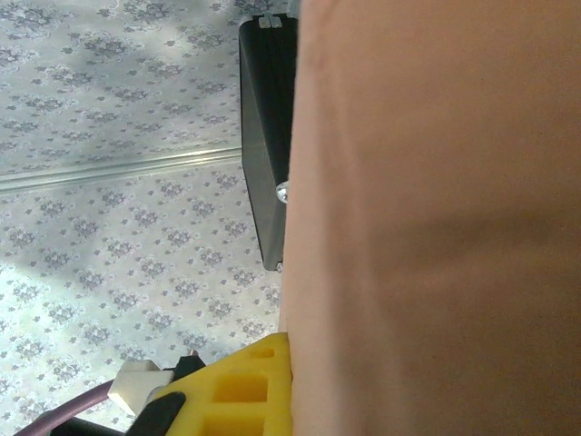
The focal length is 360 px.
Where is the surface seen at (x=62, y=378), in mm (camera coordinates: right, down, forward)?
(-468, 326, 715)

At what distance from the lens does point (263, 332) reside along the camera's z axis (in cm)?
79.1

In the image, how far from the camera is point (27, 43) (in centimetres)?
43.2

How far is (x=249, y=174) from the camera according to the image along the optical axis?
515 millimetres

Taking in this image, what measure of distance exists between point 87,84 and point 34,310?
502 millimetres

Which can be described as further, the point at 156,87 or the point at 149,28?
the point at 156,87

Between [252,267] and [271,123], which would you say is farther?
[252,267]

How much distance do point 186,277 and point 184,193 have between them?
0.196 m

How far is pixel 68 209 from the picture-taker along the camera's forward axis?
783mm

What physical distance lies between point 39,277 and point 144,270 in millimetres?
215

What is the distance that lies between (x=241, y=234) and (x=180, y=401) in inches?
30.48

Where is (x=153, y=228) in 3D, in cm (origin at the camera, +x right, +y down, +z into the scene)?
(-31.3, 2.3, 80.3)

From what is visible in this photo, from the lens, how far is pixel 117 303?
760mm

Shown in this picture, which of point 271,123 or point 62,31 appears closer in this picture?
point 271,123

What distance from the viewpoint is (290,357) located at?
0.078 m

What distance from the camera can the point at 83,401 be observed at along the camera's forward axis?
15.9 cm

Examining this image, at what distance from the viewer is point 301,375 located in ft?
0.226

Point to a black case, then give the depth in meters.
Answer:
(263, 136), 0.315 meters
